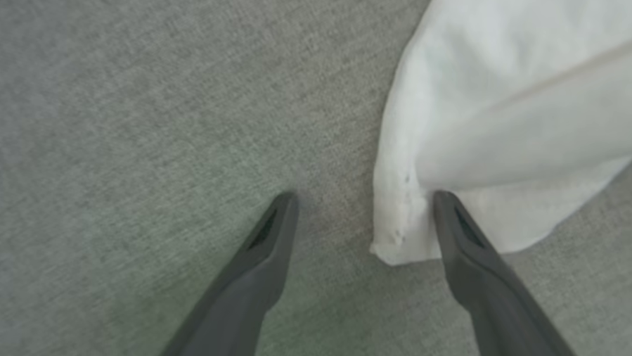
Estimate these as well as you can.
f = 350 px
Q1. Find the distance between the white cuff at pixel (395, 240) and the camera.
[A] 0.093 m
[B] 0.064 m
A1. A

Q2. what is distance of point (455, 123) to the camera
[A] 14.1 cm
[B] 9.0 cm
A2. B

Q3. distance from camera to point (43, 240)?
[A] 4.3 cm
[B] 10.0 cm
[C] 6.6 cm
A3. B

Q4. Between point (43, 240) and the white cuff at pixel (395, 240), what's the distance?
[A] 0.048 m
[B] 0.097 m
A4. B

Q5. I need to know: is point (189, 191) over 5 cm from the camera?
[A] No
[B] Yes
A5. B

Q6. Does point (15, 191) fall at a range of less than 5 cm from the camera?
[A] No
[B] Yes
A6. A

